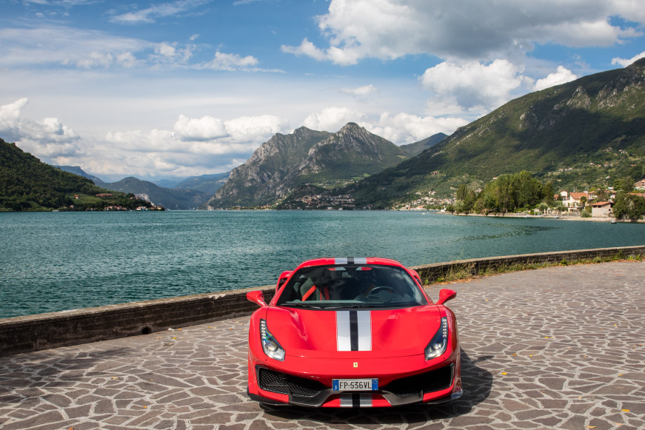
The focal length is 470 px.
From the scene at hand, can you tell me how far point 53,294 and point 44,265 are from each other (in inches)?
525

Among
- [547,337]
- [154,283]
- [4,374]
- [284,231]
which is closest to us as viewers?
[4,374]

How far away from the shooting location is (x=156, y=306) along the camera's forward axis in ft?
27.0

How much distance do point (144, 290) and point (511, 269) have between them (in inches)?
678

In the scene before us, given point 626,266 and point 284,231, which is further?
point 284,231

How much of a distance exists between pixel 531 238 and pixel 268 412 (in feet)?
212

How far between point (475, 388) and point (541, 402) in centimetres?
70

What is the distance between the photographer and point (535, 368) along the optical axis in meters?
5.77

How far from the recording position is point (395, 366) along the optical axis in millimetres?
3939

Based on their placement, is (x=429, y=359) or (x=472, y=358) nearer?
(x=429, y=359)

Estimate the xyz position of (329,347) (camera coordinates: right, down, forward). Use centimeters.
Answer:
(7, 117, 407)

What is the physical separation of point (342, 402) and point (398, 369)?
0.55 metres

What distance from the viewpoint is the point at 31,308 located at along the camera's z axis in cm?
1981

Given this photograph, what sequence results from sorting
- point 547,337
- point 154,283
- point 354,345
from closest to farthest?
point 354,345
point 547,337
point 154,283

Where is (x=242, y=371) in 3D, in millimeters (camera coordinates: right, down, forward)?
(-1001, 1971, 5824)

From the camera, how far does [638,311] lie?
9196 millimetres

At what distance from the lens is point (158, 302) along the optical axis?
837 centimetres

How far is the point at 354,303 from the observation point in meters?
4.87

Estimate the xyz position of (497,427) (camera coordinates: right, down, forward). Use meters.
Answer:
(1.54, 1.88, 4.07)

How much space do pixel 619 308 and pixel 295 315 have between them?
26.5ft

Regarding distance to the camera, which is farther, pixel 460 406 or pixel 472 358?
pixel 472 358

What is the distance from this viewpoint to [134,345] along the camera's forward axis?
23.8ft

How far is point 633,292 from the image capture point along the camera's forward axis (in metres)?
11.4
